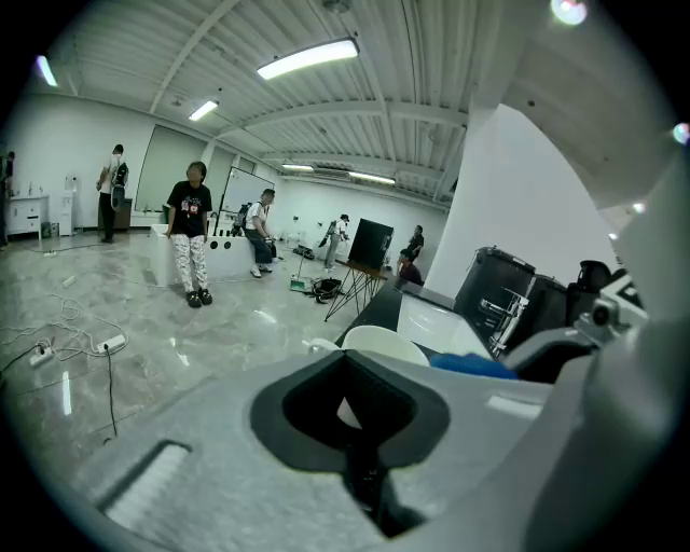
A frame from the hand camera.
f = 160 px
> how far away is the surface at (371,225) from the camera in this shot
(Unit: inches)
69.1 in
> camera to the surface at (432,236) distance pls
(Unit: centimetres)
413.1 cm
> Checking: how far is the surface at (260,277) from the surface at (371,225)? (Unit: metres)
1.876 m
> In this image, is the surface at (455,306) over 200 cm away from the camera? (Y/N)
N
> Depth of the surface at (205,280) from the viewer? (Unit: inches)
57.4 in
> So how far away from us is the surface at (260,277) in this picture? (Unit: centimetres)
242.7 cm
